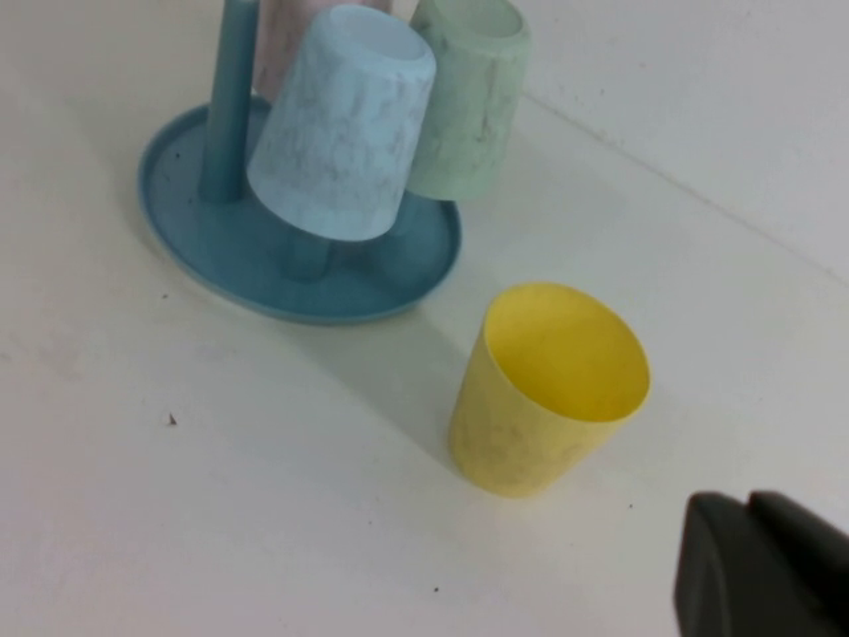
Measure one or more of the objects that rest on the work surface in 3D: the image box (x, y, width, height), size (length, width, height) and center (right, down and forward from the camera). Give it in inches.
- yellow cup: [450, 283, 200, 215]; [3.0, 2.9, 3.4]; [1.9, 1.6, 14.8] in

